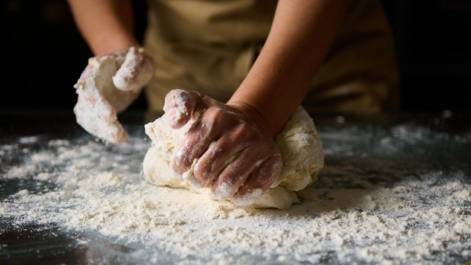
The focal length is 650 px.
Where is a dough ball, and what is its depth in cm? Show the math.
Location: (287, 140)
Edges: (145, 156), (323, 161)
Size in pixels = √((323 − 145)² + (161 − 156)²) = 178 px
Real size ≈ 19.0 cm
Depth = focal length × real size ÷ size in pixels = 650 × 19.0 ÷ 178 = 69.4 cm
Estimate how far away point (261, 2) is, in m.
1.04
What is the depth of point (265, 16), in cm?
105.5
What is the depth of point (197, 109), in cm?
63.7
